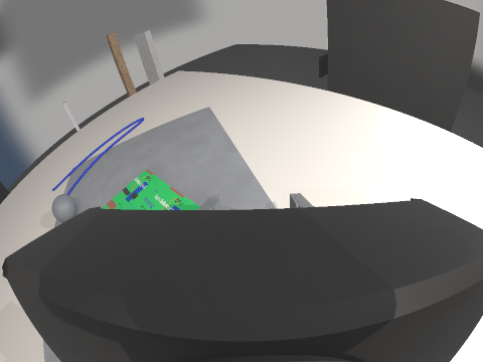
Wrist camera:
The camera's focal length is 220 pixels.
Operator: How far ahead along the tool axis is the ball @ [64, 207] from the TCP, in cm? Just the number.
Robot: 6.5
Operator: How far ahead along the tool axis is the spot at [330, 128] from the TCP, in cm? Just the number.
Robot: 16.9
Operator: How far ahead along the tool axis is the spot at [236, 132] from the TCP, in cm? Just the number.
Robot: 19.3
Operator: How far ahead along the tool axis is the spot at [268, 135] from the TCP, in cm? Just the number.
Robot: 17.3
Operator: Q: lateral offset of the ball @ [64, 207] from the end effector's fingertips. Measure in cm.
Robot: left 26.8
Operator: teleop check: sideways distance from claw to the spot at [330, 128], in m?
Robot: right 0.114
